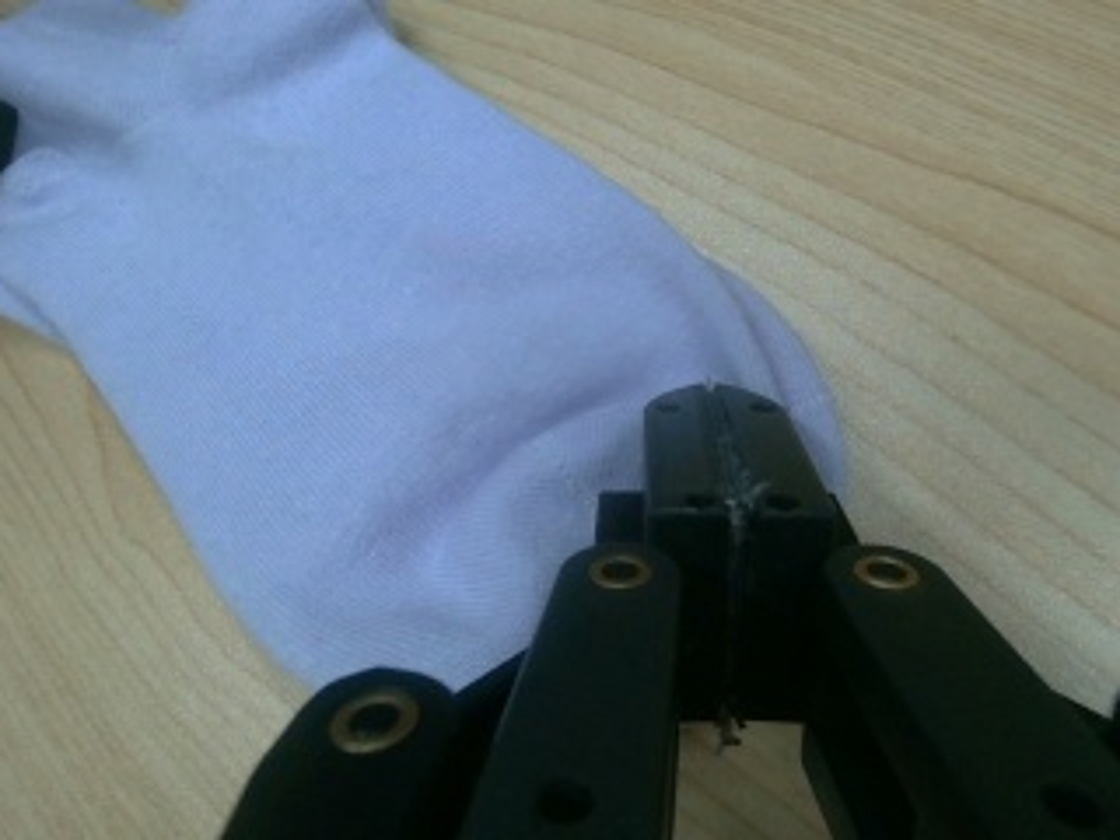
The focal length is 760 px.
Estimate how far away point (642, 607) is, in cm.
6.7
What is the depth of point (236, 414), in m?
0.113
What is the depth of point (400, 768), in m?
0.054
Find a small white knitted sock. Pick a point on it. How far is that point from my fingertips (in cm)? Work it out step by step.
Where the fingertips would meet: pixel (692, 463), depth ≈ 11.2 cm
Small white knitted sock: pixel (372, 306), depth ≈ 12.0 cm
Ahead = object depth - fingertip depth = 12.0 - 11.2 = 0.8 cm
Right of the fingertips ≈ -5.0 cm
Down from the fingertips ≈ -2.4 cm
Straight-line distance = √(ahead² + right² + down²) = √(0.8² + (-5.0)² + (-2.4)²) = 5.6 cm
